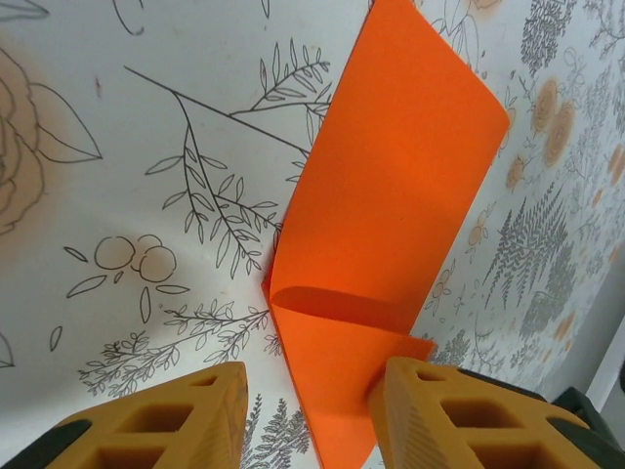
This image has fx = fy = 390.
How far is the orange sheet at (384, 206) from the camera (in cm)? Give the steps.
Physical span ~ 15.7 cm
Endpoints: (309, 425), (442, 39)
Span in pixels = sqrt((442 - 309)**2 + (425 - 39)**2) = 408 px
Depth = focal length * physical span / span in pixels = 390 * 15.7 / 408 = 15.0 cm
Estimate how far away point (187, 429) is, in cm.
6.2
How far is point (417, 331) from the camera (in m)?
0.20
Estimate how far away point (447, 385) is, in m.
0.07
